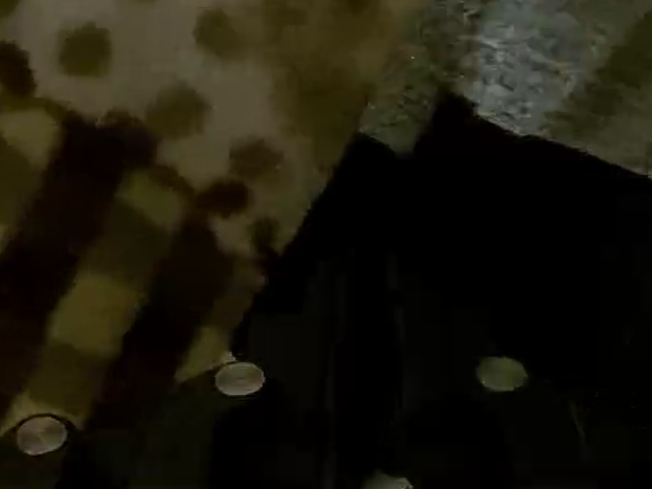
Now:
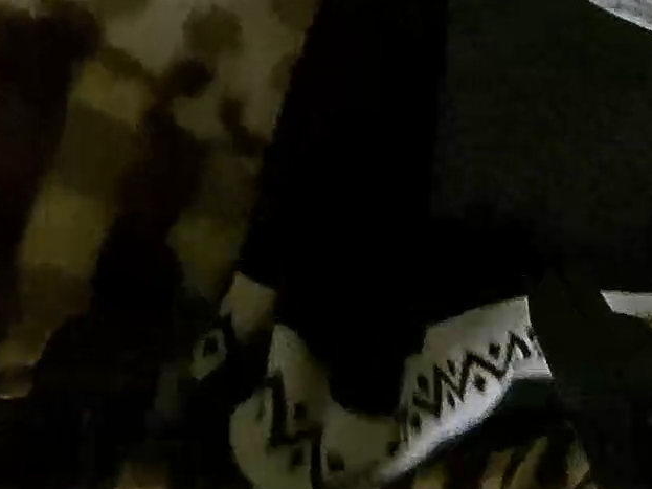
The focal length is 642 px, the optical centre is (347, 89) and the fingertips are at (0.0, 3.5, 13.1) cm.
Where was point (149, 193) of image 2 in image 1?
[174, 289]
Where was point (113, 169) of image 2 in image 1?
[146, 264]
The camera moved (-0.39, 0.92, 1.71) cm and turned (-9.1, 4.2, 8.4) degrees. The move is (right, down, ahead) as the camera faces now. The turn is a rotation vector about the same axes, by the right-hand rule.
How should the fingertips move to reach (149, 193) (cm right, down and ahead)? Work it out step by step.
Match in image 1: (174, 289)
Lens distortion: too large to triangulate
Estimated depth ~ 12.0 cm
Right of the camera ~ -3.9 cm
Down from the camera ~ 2.0 cm
From the fingertips = (right, down, depth) - fingertips = (-3.9, 2.0, 12.0) - (0.0, 3.5, 13.1) = (-3.9, -1.5, -1.1) cm
Would the fingertips close on that exact spot? maybe
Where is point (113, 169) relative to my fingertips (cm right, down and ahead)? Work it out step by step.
Match in image 1: (146, 264)
Lens distortion: too large to triangulate
Estimated depth ~ 11.6 cm
Right of the camera ~ -4.5 cm
Down from the camera ~ 1.5 cm
From the fingertips = (right, down, depth) - fingertips = (-4.5, 1.5, 11.6) - (0.0, 3.5, 13.1) = (-4.5, -2.0, -1.5) cm
Would the fingertips close on that exact spot? no
